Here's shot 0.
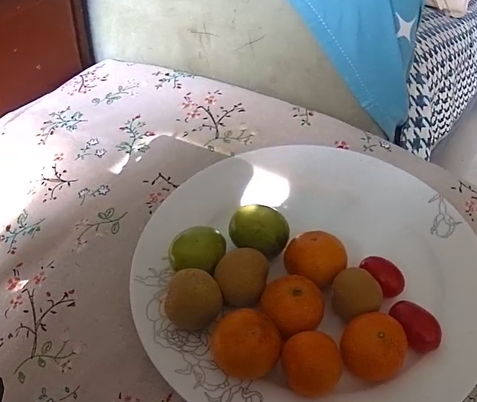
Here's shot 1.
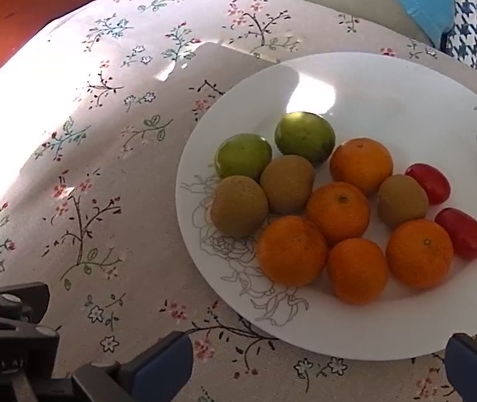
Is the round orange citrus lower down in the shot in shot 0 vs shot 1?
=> Yes
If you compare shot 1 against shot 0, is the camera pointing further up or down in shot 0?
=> Up
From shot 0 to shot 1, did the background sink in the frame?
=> No
